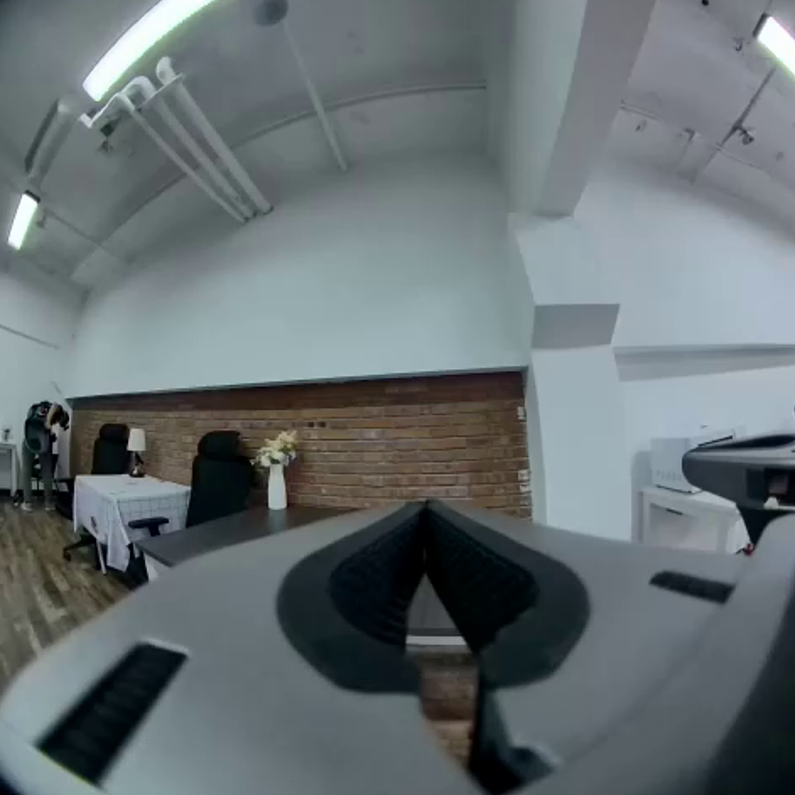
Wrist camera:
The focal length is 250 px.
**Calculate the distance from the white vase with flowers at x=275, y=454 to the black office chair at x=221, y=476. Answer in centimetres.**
44.0 cm

